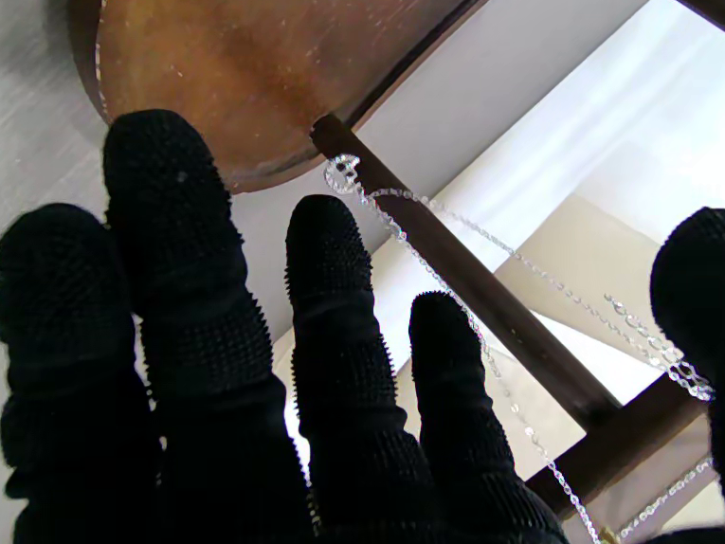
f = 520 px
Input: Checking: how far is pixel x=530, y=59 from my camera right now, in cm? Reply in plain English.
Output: Pixel x=530, y=59 lies at roughly 33.2 cm from the camera.
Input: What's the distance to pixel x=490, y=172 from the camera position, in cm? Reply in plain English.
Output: Looking through the camera, pixel x=490, y=172 is about 39.6 cm away.
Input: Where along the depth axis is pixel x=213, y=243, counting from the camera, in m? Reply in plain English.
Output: Pixel x=213, y=243 sits 0.075 m from the camera.
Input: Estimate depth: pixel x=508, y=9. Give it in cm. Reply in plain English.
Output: The distance between the lens and pixel x=508, y=9 is 26.4 cm.
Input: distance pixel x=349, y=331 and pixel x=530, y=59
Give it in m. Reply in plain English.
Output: Measured point to point, pixel x=349, y=331 and pixel x=530, y=59 are 0.293 m apart.
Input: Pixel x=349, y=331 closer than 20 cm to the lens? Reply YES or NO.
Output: YES
